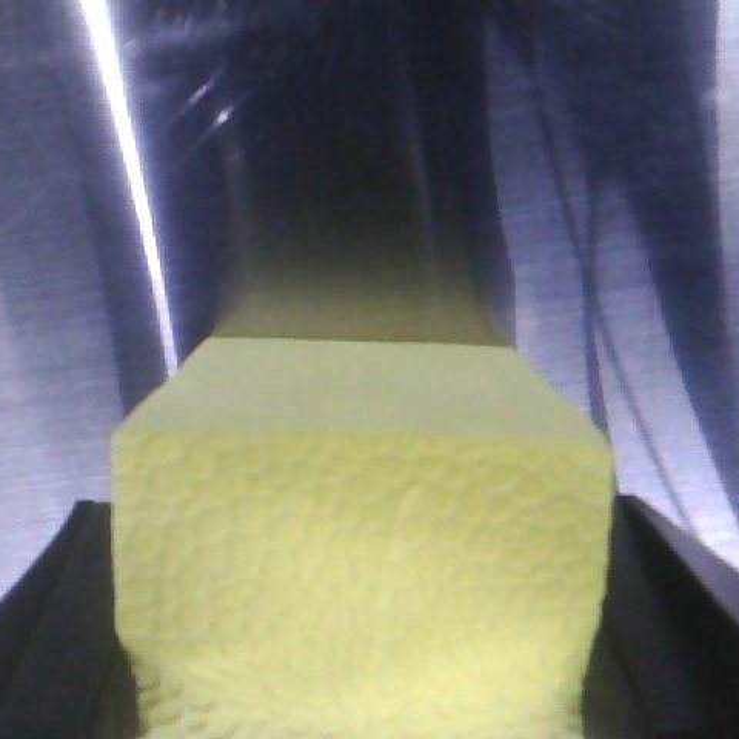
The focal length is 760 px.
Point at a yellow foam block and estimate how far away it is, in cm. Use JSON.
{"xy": [362, 527], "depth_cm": 8.7}
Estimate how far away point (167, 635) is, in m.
0.09
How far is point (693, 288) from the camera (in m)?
0.14
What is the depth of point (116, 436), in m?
0.09
